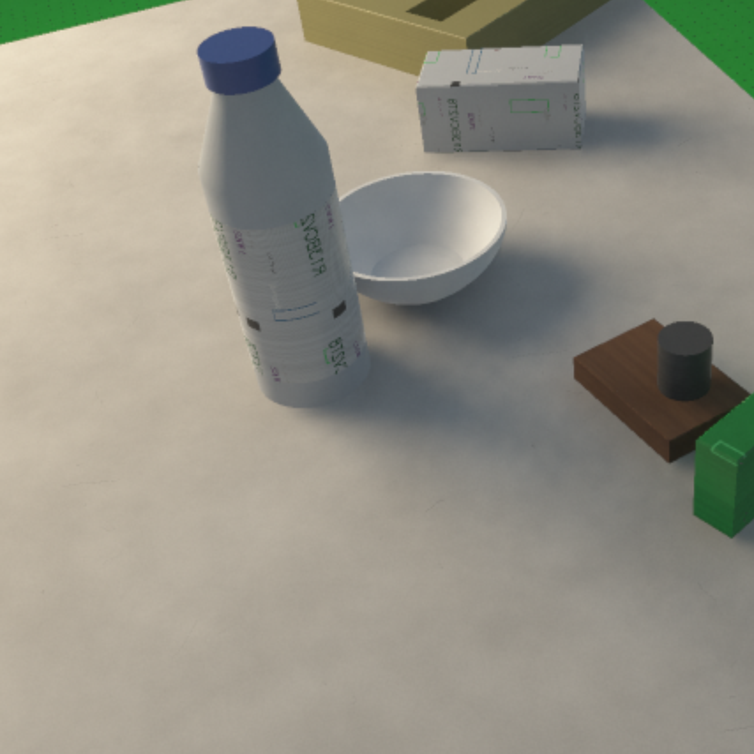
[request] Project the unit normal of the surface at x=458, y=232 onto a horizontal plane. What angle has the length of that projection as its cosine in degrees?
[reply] 47
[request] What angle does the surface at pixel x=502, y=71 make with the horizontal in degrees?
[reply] 0
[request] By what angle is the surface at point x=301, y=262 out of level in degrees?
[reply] 90
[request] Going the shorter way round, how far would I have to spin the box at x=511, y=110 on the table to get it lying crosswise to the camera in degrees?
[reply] 11
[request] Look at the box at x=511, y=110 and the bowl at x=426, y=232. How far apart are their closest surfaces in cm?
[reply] 7.4
